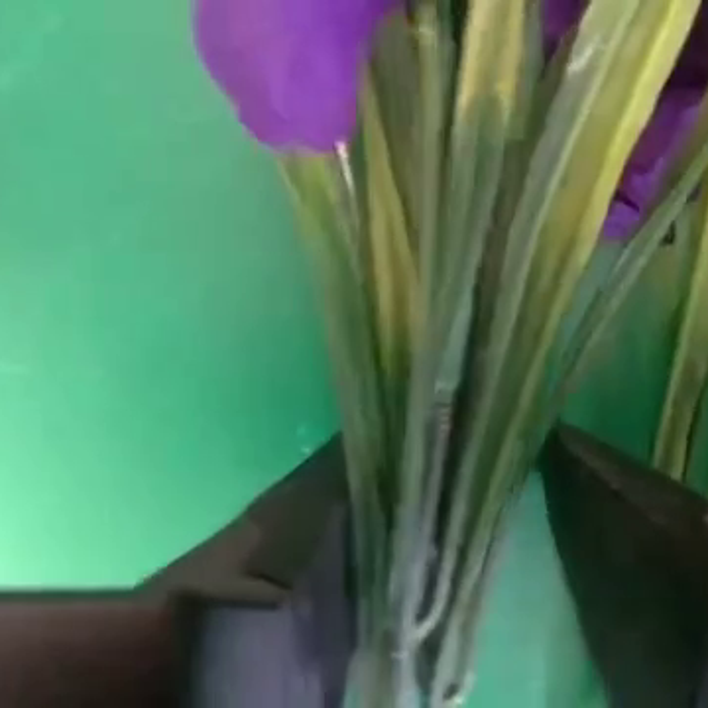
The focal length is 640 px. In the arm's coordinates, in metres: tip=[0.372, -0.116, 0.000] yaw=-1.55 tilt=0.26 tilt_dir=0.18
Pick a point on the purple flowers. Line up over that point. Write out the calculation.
Purple flowers: at (547, 295)
Spot straight below the gripper: (447, 461)
Error right in the image ≈ 0.013 m
Error up in the image ≈ 0.028 m
Image right, in the arm's axes = (cos(yaw), sin(yaw)) = (cos(-1.55), sin(-1.55)) = (0.021, -1.000)
Image up, in the arm's axes = (-sin(yaw), cos(yaw)) = (1.000, 0.021)
Move = error right × image right + error up × image up = 0.013 × (0.021, -1.000) + 0.028 × (1.000, 0.021) = (0.028, -0.012) m
Goal = tip + move = (0.372, -0.116) + (0.028, -0.012) = (0.400, -0.128) m
Distance to move = √(0.028² + (-0.012)²) = 0.030 m
Lined up already (within 0.02 m)? 0.030 ≥ 0.02, so no
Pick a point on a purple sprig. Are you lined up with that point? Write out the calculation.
Purple sprig: at (469, 295)
Spot straight below the gripper: (447, 461)
Error right in the image ≈ 0.002 m
Error up in the image ≈ 0.028 m
Image right, in the arm's axes = (cos(yaw), sin(yaw)) = (cos(-1.55), sin(-1.55)) = (0.021, -1.000)
Image up, in the arm's axes = (-sin(yaw), cos(yaw)) = (1.000, 0.021)
Move = error right × image right + error up × image up = 0.002 × (0.021, -1.000) + 0.028 × (1.000, 0.021) = (0.028, -0.001) m
Goal = tip + move = (0.372, -0.116) + (0.028, -0.001) = (0.400, -0.117) m
Distance to move = √(0.028² + (-0.001)²) = 0.028 m
Lined up (within 0.02 m)? 0.028 ≥ 0.02, so no
